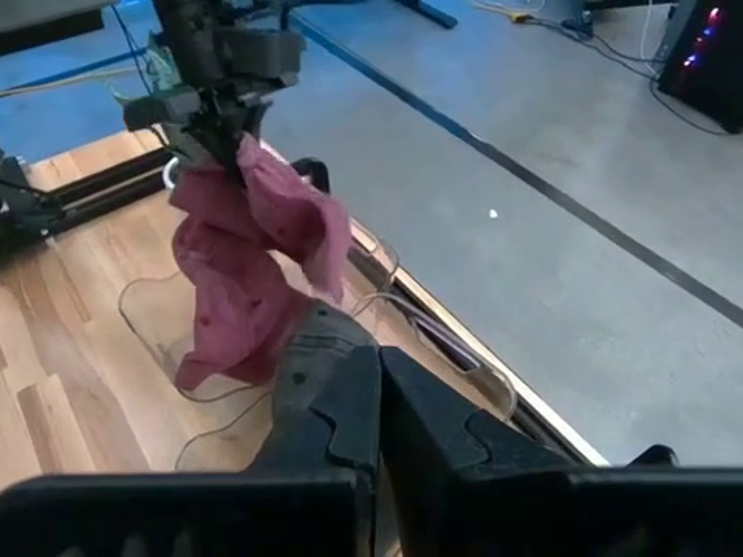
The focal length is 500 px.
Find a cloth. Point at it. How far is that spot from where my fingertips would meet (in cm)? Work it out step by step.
Where the fingertips would meet: at (384, 364), depth ≈ 10.9 cm
Cloth: at (276, 215), depth ≈ 43.0 cm
Ahead = object depth − fingertip depth = 43.0 − 10.9 = 32.1 cm
Right of the fingertips ≈ -6.2 cm
Down from the fingertips ≈ -7.3 cm
Straight-line distance = √(ahead² + right² + down²) = √(32.1² + (-6.2)² + (-7.3)²) = 33.5 cm
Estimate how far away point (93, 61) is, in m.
2.836
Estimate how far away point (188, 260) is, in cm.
44.6
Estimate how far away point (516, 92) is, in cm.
252.7
